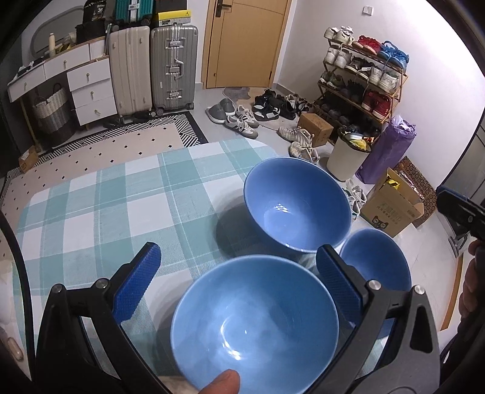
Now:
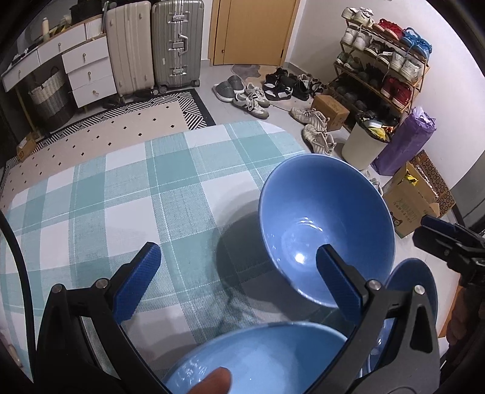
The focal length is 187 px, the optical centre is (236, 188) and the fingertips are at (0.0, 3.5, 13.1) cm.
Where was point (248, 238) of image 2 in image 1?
[240, 219]
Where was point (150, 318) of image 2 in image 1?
[165, 281]
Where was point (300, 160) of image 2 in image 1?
[275, 160]
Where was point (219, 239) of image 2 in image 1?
[217, 221]
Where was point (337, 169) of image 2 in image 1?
[306, 168]
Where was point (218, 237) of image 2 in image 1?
[217, 219]
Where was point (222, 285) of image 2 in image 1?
[220, 253]
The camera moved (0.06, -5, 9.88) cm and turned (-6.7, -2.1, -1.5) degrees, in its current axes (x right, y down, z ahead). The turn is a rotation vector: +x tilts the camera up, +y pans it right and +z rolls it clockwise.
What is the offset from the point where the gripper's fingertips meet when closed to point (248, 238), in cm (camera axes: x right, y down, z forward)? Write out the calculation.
In image 1: (240, 219)
Lens distortion: small
With the camera's turn undone = (240, 219) rotated by (6.7, 2.1, 1.5) degrees = (246, 197)
Disparity in y = 197 - 238 = -41 px
Pixels from centre = 197 - 188 = 9 px
Depth = (focal length * move down - pixels from centre * move ahead) / disparity = (187 * (-5) - 9 * 9.88) / (-41) = (-935 - 88.92) / (-41) = -1023.92 / (-41) = 25.0 cm
Right of the camera = (x - centre x) * depth / focal length = (248 - 236) * 25.0 / 187 = 1.6 cm
Down from the camera = (y - centre y) * depth / focal length = (238 - 188) * 25.0 / 187 = 6.7 cm
Offset = (right, down, depth) - fingertips = (1.6, 6.7, 25.0) - (0.0, 3.5, 13.1) = (1.6, 3.2, 11.9) cm
If I closed now, would that point be between the fingertips? no
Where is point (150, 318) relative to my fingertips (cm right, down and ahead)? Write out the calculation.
In image 1: (165, 281)
Lens distortion: too large to triangulate
Depth: about 17.1 cm
Right of the camera: about -10.8 cm
Down from the camera: about 16.3 cm
Offset = (right, down, depth) - fingertips = (-10.8, 16.3, 17.1) - (0.0, 3.5, 13.1) = (-10.8, 12.8, 4.0) cm
If I closed now, would that point be between the fingertips? no
